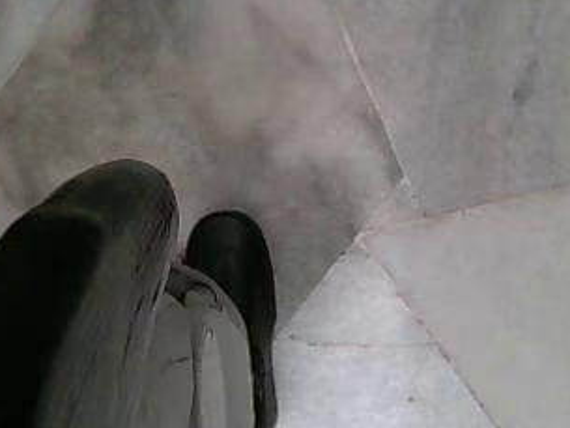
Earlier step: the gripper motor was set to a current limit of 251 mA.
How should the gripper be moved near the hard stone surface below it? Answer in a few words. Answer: Slowly, without hitting the stone.
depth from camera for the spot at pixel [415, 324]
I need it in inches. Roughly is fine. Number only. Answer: 25
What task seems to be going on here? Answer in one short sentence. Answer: No clear task is going on, as the gripper is just pointed at a bare stretch of floor.
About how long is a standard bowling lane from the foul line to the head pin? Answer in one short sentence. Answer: It is about 18 metres, or 60 feet, long.
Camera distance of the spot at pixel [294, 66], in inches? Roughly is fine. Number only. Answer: 24
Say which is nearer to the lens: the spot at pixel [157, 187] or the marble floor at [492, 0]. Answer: spot at pixel [157, 187]
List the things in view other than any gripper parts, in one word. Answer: Floor
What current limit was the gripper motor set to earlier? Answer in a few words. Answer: 251 mA
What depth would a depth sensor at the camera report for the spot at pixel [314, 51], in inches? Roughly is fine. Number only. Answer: 24
